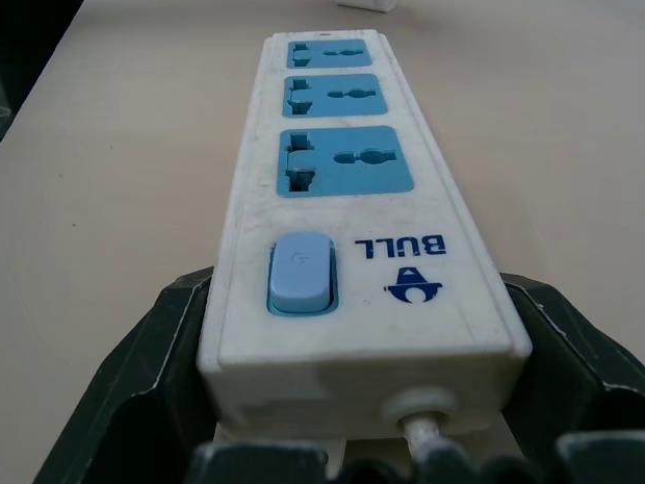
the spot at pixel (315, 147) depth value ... 10.9 cm
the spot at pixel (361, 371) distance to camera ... 6.5 cm
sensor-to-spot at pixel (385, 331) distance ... 6.7 cm
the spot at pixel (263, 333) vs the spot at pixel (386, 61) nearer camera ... the spot at pixel (263, 333)
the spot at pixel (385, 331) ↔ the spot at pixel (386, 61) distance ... 11.9 cm
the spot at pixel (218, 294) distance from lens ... 7.2 cm
